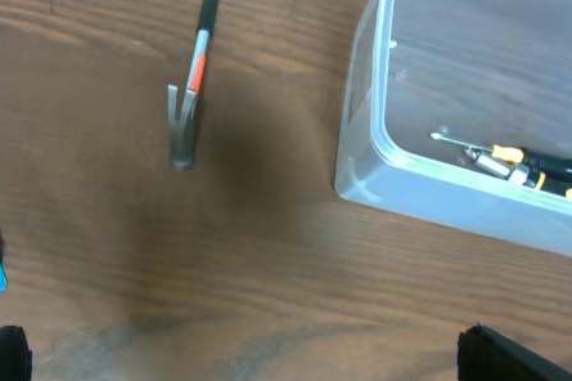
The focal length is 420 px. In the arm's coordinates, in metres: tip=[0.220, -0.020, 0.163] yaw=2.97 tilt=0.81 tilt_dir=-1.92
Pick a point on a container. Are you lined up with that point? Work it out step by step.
Container: at (510, 54)
Spot straight below the gripper: (204, 345)
Gap right in the image ≈ 0.262 m
Gap up in the image ≈ 0.248 m
Image right, in the arm's axes = (cos(yaw), sin(yaw)) = (cos(2.97), sin(2.97)) = (-0.985, 0.171)
Image up, in the arm's axes = (-sin(yaw), cos(yaw)) = (-0.171, -0.985)
Move = gap right * image right + gap up * image up = 0.262 * (-0.985, 0.171) + 0.248 * (-0.171, -0.985) = (-0.300, -0.199) m
New position = tip + move = (0.220, -0.020) + (-0.300, -0.199) = (-0.080, -0.219) m
Length of the move = sqrt((-0.300)^2 + (-0.199)^2) = 0.360 m
Lined up (within 0.02 m)? 0.360 >= 0.02, so no
